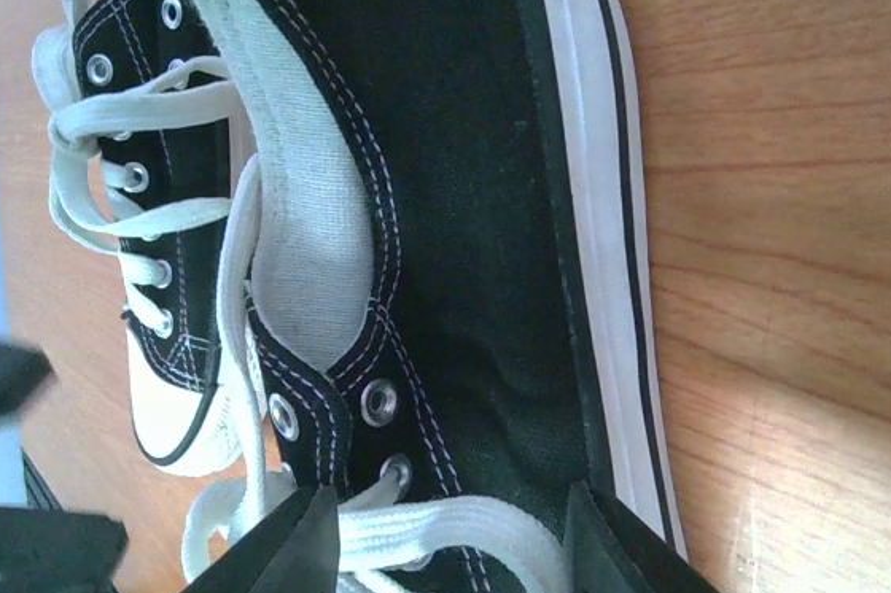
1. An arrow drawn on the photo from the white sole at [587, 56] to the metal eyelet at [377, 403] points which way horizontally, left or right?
left
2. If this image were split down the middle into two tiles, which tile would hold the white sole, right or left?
right
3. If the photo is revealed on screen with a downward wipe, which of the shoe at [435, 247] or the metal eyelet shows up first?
the shoe
